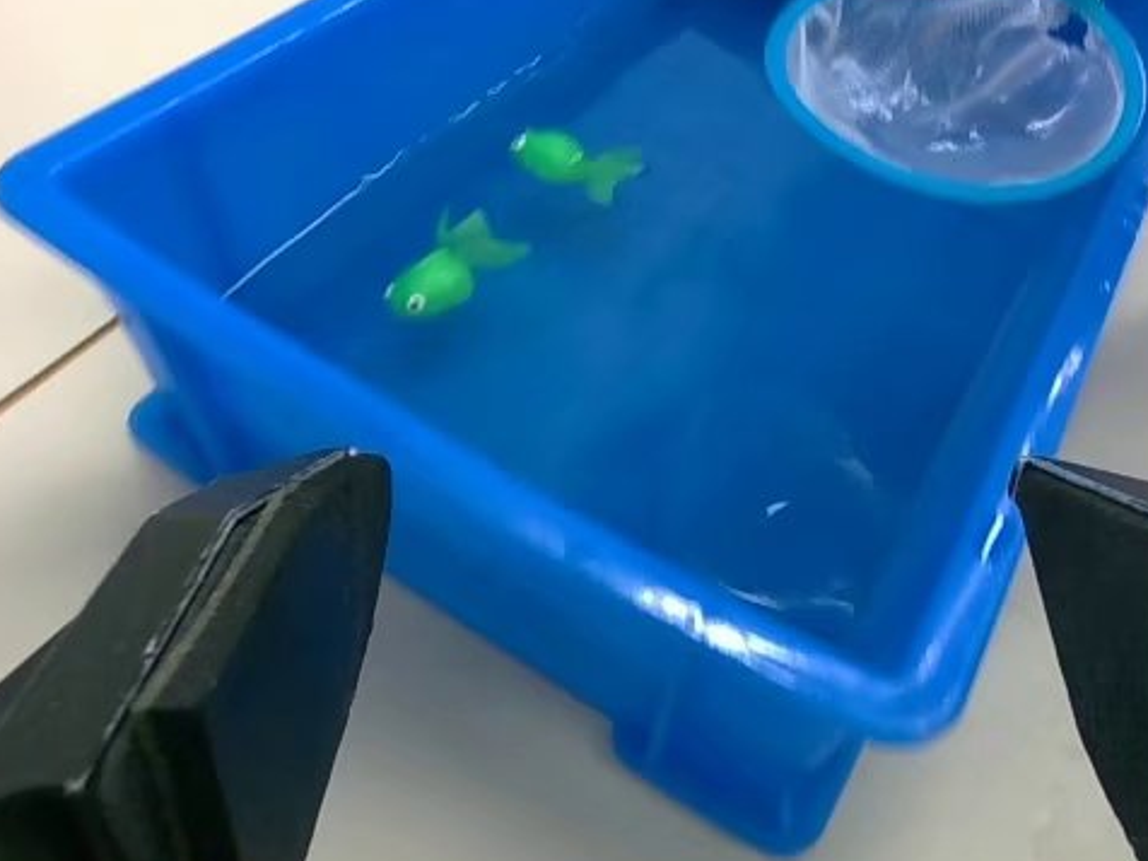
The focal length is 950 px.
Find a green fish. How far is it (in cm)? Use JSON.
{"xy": [553, 155], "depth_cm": 27.2}
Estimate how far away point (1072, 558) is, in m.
0.09
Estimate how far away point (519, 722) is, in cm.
19.2
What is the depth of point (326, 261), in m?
0.24
